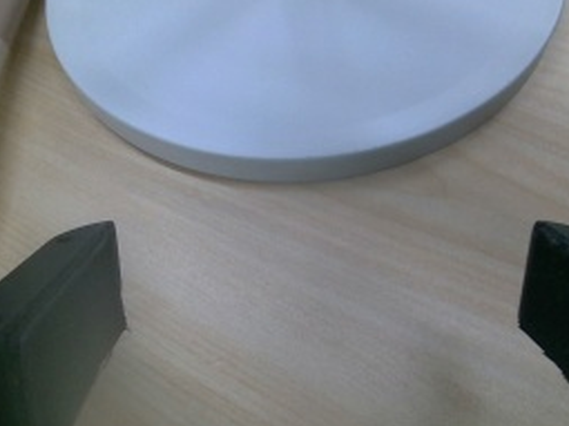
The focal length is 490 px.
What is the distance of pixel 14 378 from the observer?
2.40 inches

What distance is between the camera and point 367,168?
0.509ft

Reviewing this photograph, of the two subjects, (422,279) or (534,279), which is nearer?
(534,279)

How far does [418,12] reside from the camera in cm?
17.4

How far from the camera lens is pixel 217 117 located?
0.525ft

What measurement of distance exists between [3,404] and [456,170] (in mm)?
138

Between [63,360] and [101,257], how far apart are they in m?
0.020

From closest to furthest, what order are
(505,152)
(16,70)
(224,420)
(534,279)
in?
(534,279) → (224,420) → (505,152) → (16,70)

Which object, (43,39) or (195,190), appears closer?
(195,190)

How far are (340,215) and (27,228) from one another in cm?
10.2

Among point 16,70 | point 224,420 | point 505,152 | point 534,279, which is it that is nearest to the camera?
point 534,279

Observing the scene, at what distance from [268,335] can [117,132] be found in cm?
9.0

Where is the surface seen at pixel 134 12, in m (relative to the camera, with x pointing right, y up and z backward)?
(-0.058, 0.078, -0.187)

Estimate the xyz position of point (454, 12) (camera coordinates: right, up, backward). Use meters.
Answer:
(0.060, 0.072, -0.173)

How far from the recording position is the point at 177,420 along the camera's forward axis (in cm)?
12.8

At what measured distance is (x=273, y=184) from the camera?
0.522 ft

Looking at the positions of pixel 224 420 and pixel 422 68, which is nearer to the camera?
pixel 224 420

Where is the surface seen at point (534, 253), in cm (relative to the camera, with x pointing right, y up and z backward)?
(4.6, -0.7, -8.9)

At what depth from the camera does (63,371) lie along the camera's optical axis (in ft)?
0.237

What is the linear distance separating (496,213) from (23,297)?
5.15 inches

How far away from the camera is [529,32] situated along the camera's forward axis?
6.51 inches

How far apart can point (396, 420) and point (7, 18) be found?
197mm

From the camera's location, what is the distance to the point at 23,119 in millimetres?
180
